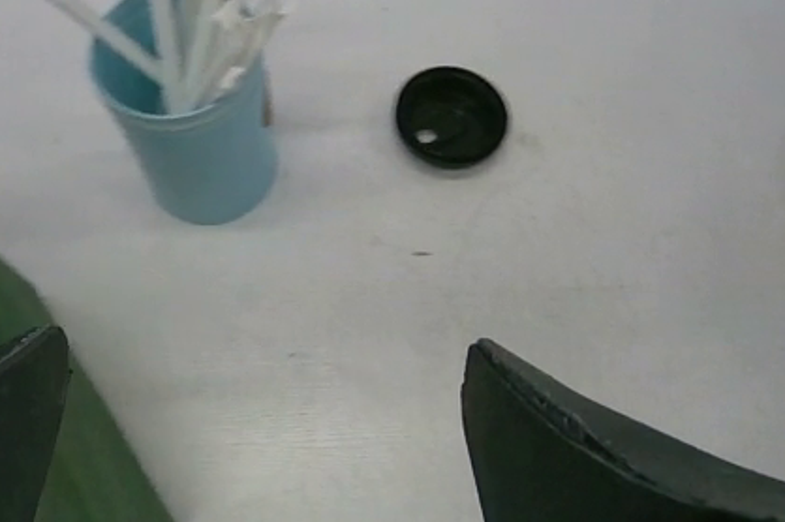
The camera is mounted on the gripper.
In the left-right direction, the green bag at pixel column 76, row 500 is displaced from the claw by 8.8 cm to the left.
The axial distance from the jaws to the green bag at pixel column 76, row 500 is 4.1 cm.
